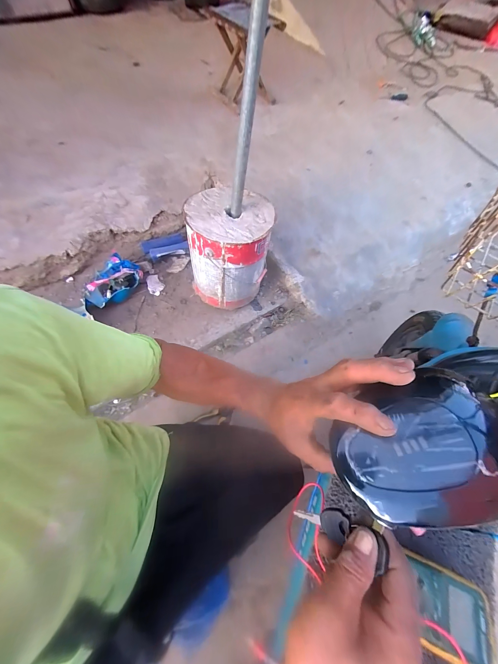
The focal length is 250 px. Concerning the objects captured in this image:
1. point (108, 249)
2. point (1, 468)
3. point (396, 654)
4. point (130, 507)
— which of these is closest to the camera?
point (396, 654)

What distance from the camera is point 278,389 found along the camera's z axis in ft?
1.04

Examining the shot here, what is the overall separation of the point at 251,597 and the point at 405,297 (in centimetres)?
117.7

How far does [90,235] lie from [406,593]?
127.0 cm

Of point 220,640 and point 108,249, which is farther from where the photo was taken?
point 108,249

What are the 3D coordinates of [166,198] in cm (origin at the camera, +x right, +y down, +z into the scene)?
(-39.6, -64.1, 119.7)

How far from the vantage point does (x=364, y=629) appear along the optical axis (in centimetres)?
16.7

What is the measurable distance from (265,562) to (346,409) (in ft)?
2.27

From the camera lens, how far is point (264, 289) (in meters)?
1.09

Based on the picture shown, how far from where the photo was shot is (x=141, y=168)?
45.59 inches

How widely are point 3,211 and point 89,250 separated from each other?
314mm

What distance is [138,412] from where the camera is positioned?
0.83 meters

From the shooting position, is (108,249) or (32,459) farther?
(108,249)

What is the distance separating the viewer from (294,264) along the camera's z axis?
1.06 metres

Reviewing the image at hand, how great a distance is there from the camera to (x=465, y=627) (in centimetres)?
32.8

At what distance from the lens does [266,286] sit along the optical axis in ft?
3.58

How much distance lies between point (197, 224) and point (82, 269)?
64.9cm

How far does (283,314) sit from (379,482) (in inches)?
34.30

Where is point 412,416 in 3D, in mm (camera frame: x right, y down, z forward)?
(138, 71, 210)

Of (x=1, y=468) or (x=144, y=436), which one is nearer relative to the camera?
(x=1, y=468)

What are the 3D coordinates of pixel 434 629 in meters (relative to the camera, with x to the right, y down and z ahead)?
(0.244, 0.391, 0.327)

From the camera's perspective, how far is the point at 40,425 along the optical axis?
217mm

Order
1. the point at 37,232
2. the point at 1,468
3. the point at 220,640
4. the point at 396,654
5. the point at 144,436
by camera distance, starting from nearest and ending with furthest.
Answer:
the point at 396,654 < the point at 1,468 < the point at 144,436 < the point at 220,640 < the point at 37,232
